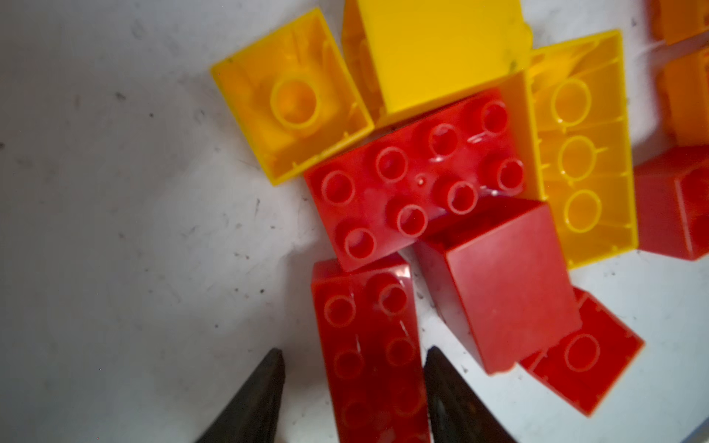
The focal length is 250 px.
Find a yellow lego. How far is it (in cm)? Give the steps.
Position in the image: (284, 82)
Edge pixels: (240, 127), (347, 70)
Size in pixels = sqrt((347 - 240)**2 + (127 - 70)**2) = 121 px
True size ~ 3.1 cm
Distance = focal length * true size / size in pixels = 250 * 3.1 / 121 = 6.4 cm
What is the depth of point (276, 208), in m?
0.09
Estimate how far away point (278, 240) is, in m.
0.09
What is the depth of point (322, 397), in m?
0.10
